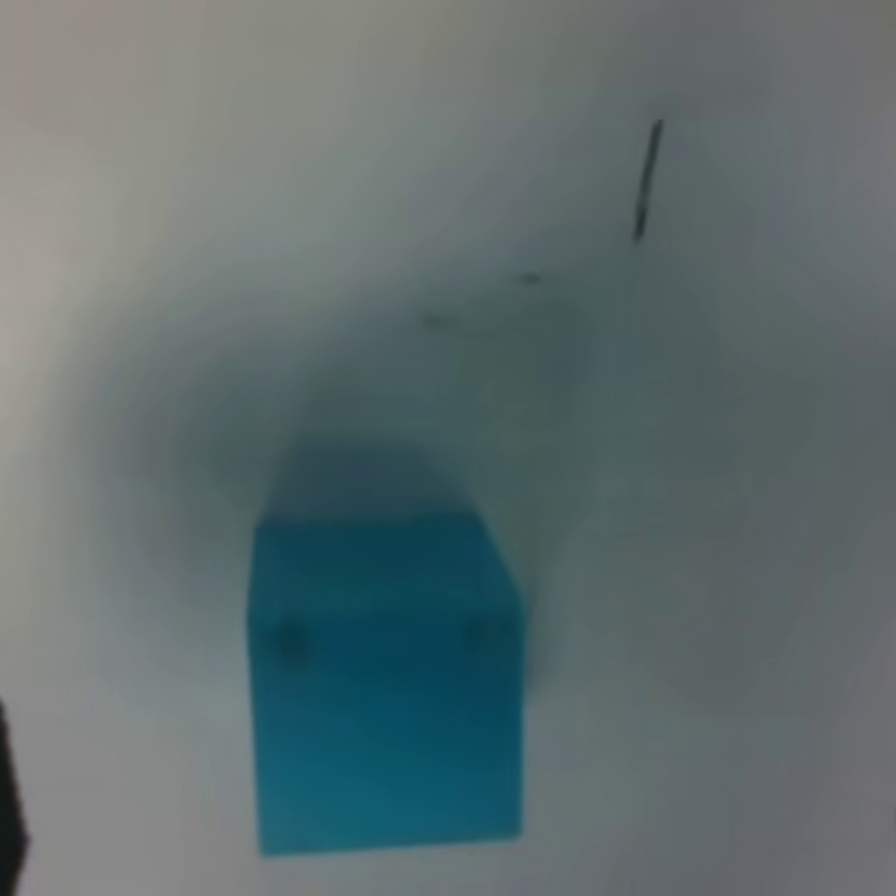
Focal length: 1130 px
Input: How wide is the blue cube where the fingers would close on it? Reply in plain English.
Output: Something like 0.038 metres.
Input: Estimate how far from the lens the blue cube is. Reply in plain English.
Output: It's about 0.157 metres away.
